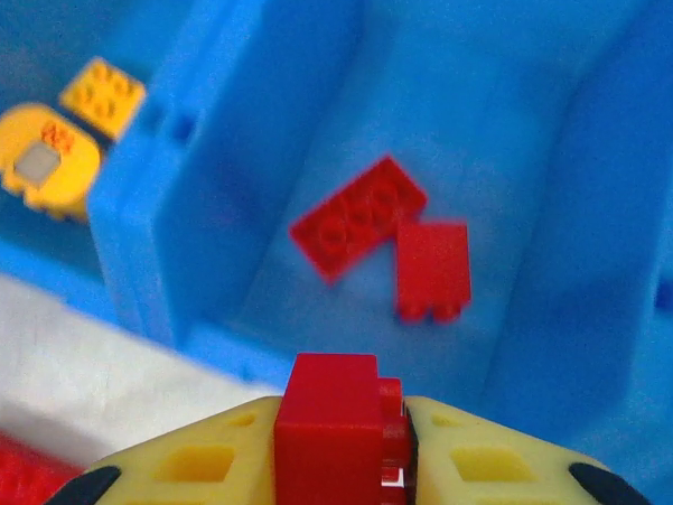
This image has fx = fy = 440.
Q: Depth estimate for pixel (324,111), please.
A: 24.6 cm, roughly.
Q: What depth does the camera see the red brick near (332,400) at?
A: Estimated at 7.9 cm.
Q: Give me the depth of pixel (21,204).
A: Maybe 24.2 cm.
